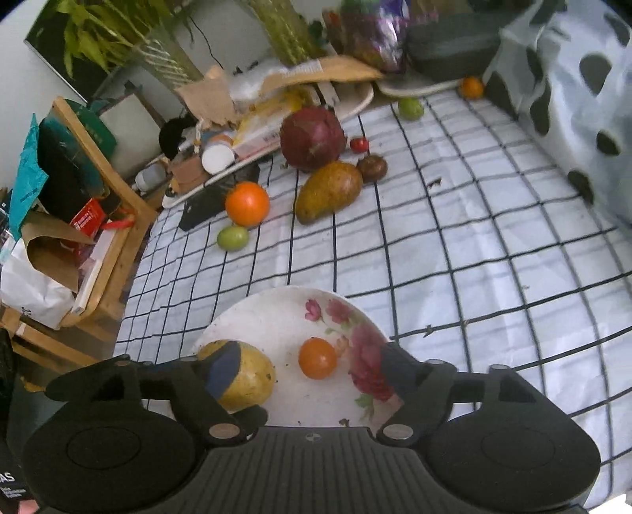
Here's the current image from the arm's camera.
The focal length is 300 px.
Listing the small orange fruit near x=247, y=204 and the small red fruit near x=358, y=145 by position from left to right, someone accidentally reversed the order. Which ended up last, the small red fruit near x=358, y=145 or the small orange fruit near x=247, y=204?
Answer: the small orange fruit
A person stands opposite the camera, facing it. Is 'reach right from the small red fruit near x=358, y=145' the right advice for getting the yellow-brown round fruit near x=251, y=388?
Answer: yes
